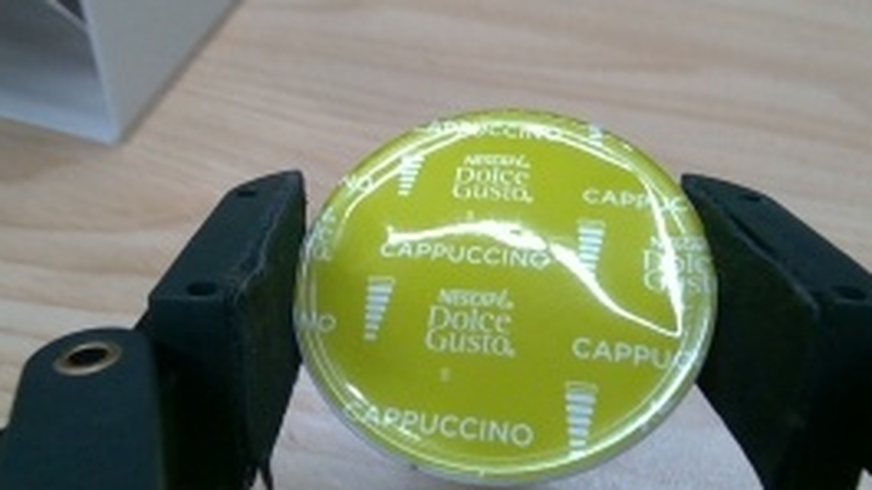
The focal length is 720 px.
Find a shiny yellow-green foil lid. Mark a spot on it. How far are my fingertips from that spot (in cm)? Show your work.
Where the fingertips would meet: pixel (485, 258), depth ~ 11.2 cm
Shiny yellow-green foil lid: pixel (505, 294), depth ~ 9.0 cm
Forward = object depth - fingertip depth = 9.0 - 11.2 = -2.2 cm
Right of the fingertips ~ 0.1 cm
Down from the fingertips ~ 0.3 cm
Distance = sqrt(forward**2 + right**2 + down**2) = sqrt((-2.2)**2 + 0.1**2 + 0.3**2) = 2.2 cm
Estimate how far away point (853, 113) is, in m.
0.21
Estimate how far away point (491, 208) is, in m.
0.09
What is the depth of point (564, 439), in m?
0.08
